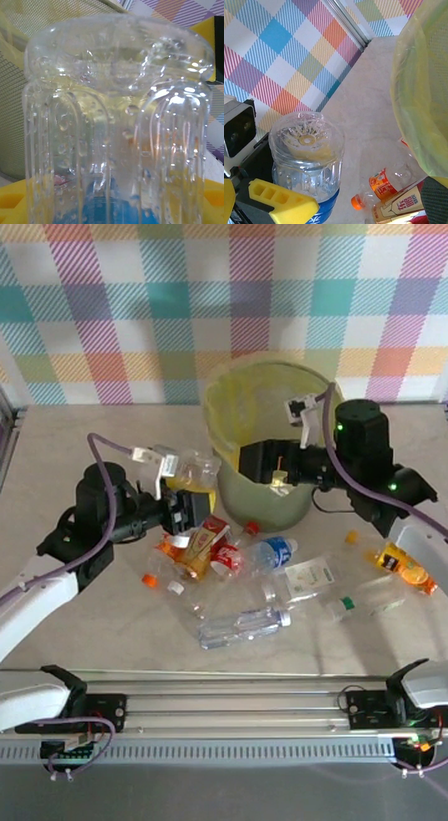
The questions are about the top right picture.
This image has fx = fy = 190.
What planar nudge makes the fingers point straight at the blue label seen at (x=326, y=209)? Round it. Left by 0 centimetres, down by 9 centimetres.
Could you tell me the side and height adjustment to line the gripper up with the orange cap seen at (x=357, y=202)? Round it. Right by 7 centimetres, down by 29 centimetres.
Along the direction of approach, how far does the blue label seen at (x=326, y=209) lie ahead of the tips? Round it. 6 centimetres.
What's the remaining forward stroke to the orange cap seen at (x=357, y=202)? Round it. 23 centimetres.
